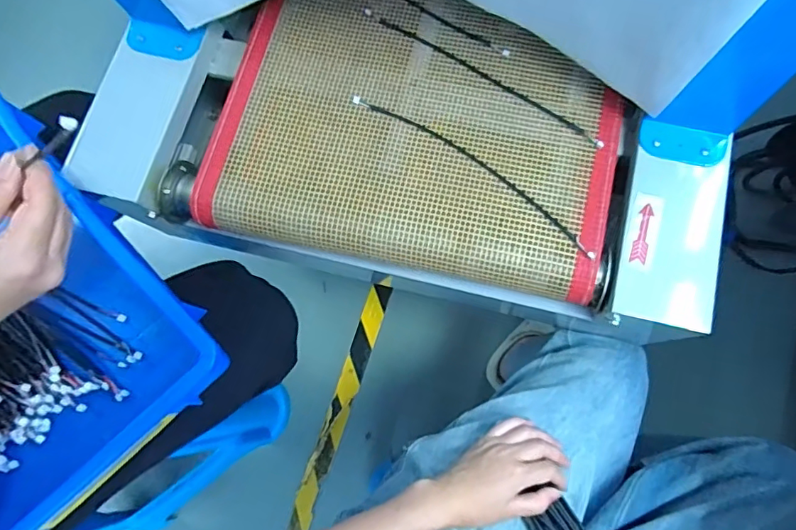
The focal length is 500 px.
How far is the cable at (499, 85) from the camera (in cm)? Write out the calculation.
Edges: (365, 9), (604, 145)
True size ≈ 28.0 cm
Size in the image = sqrt((604 - 365)^2 + (145 - 9)^2) = 275 px
Distance = focal length * true size / size in the image = 500 * 28.0 / 275 = 50.9 cm
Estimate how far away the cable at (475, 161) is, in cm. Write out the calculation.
Edges: (353, 95), (594, 253)
True size ≈ 27.5 cm
Size in the image = sqrt((594 - 353)^2 + (253 - 95)^2) = 288 px
Distance = focal length * true size / size in the image = 500 * 27.5 / 288 = 47.7 cm
